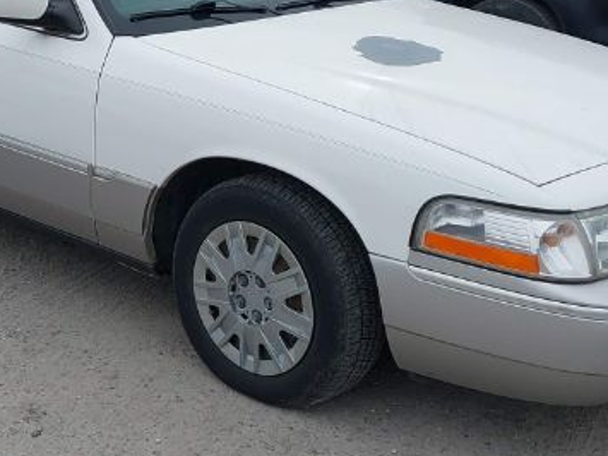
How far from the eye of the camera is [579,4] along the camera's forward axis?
638cm

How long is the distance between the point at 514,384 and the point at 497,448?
41 centimetres

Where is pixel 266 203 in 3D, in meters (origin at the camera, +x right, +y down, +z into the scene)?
(-0.11, -0.07, 3.38)

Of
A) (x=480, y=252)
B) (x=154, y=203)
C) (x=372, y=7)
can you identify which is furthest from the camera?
(x=372, y=7)

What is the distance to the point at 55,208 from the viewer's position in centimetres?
397

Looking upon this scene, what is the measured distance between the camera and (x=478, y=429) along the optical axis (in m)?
3.66

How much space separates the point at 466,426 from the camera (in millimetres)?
3675

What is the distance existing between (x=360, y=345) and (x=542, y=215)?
0.68 metres

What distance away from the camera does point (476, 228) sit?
10.2ft

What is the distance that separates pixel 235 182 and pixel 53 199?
2.69 ft

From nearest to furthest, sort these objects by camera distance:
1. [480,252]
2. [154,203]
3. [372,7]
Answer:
[480,252], [154,203], [372,7]

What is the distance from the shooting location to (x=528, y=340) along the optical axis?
10.2 ft

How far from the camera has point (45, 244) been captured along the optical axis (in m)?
4.72

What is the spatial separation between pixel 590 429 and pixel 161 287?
167 cm

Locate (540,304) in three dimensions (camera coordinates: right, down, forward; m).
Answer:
(0.61, 0.20, 3.06)

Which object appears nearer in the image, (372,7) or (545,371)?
(545,371)

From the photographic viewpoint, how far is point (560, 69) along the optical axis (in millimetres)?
3912

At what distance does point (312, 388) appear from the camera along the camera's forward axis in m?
3.49

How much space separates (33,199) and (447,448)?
5.50 ft

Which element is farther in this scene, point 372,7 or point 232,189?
point 372,7

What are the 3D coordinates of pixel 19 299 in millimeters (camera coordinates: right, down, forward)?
(-1087, 274, 4243)

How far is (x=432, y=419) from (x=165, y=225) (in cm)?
107
